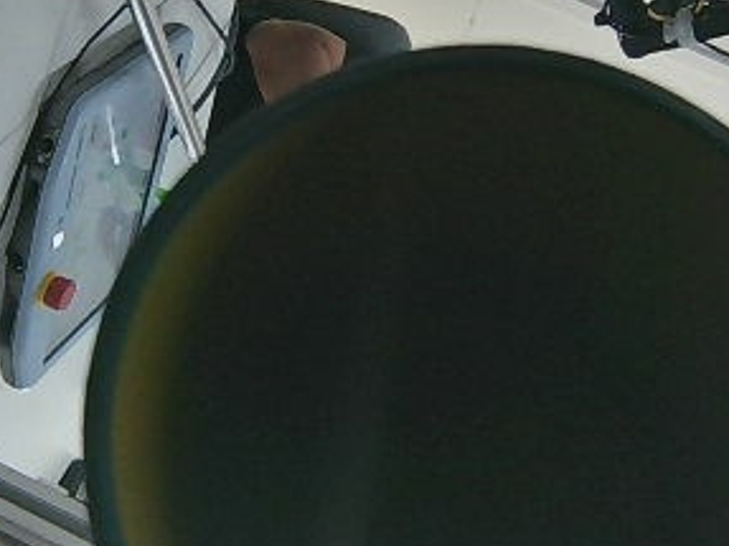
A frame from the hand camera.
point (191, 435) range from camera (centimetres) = 19.7
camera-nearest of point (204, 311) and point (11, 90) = point (204, 311)
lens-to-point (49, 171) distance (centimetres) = 89.8
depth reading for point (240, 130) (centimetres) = 18.8
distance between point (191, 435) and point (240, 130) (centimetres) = 5.1
